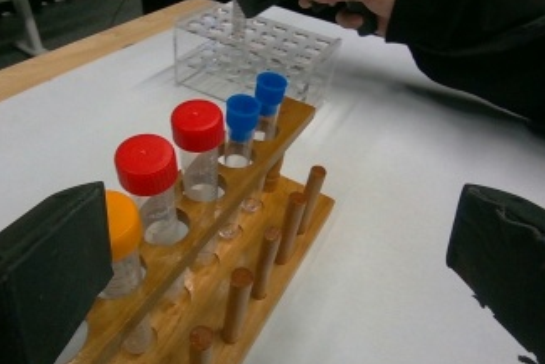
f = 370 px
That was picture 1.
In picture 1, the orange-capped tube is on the left.
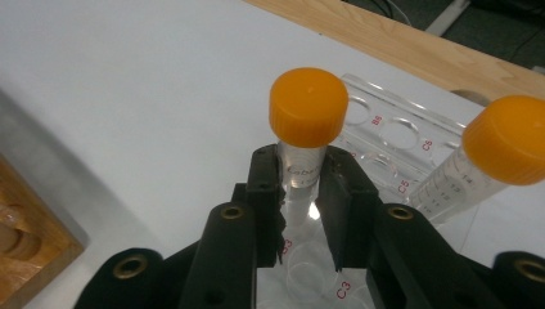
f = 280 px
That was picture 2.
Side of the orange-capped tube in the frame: right.
